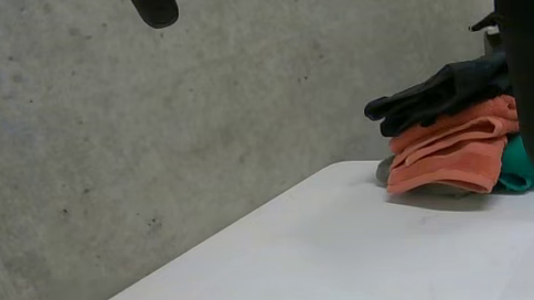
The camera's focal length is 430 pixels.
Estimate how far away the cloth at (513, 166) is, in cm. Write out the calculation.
Actual size ≈ 6.5 cm
Opposite edges: (504, 149), (525, 190)
Size in the image = √((525 − 504)² + (190 − 149)²) = 46 px
Distance = focal length × actual size ÷ size in the image = 430 × 6.5 ÷ 46 = 60.8 cm
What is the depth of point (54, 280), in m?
0.614
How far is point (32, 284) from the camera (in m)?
0.595
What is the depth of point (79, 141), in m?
0.647
